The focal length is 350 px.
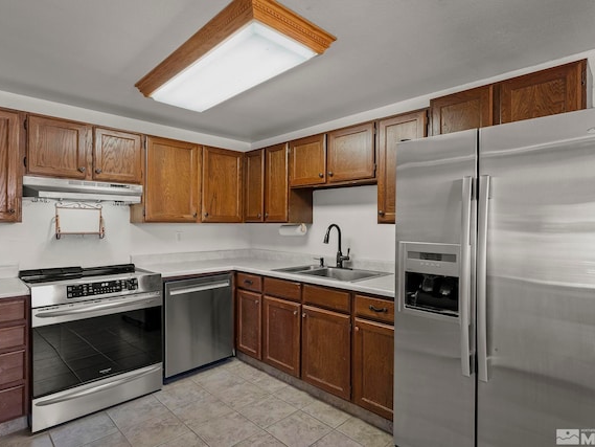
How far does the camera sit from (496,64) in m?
2.34

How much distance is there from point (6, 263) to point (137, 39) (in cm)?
211

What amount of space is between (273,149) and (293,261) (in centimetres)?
124

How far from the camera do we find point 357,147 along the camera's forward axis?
2.98m

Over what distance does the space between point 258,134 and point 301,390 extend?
2.76m

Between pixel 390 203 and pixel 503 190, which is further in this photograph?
pixel 390 203

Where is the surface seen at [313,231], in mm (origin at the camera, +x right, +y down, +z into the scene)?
(163, 89, 3746)

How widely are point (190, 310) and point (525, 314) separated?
253cm

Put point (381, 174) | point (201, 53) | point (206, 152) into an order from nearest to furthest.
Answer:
point (201, 53) → point (381, 174) → point (206, 152)

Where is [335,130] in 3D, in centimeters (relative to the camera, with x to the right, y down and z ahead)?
(33, -82, 312)

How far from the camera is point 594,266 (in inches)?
56.4

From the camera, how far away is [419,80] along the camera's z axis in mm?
2592

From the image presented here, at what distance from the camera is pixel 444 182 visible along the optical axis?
184 centimetres

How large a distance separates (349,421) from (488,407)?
3.60 ft

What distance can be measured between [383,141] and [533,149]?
132cm

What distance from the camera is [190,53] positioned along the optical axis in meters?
1.92

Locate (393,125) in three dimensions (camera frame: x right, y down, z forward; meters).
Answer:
(0.74, -0.76, 2.74)

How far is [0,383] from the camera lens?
2197 millimetres

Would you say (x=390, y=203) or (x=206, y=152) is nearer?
(x=390, y=203)

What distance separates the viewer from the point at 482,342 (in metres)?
1.69

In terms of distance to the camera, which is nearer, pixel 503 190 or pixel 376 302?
pixel 503 190

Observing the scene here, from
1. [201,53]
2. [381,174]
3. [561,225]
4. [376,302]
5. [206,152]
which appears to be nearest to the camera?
[561,225]

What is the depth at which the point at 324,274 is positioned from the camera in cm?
348
